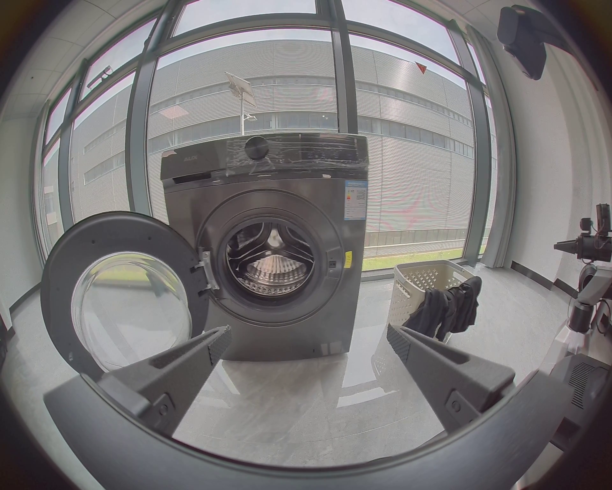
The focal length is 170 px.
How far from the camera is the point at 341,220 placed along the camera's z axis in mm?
461

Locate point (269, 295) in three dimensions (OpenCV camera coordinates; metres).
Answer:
(-0.127, 0.178, 0.552)

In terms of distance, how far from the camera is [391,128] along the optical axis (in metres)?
0.971

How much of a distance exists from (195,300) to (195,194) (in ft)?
0.981

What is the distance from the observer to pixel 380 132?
0.976 metres

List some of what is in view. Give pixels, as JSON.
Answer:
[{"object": "washing machine", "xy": [273, 248]}, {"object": "open door", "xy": [121, 293]}]

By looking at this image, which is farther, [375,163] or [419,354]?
[375,163]

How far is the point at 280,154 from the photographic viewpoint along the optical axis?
383 mm

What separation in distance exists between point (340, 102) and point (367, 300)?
1292 millimetres

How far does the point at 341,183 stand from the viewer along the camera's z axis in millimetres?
426

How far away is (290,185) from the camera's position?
0.413m

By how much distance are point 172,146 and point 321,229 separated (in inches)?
48.97

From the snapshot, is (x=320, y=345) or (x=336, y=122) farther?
(x=336, y=122)

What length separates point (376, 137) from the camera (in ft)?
3.245

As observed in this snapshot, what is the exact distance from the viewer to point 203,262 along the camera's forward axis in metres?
0.442

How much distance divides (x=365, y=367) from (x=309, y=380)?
0.244m

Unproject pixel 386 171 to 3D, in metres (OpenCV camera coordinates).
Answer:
(0.575, -0.522, 1.070)

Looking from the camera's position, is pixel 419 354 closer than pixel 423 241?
Yes
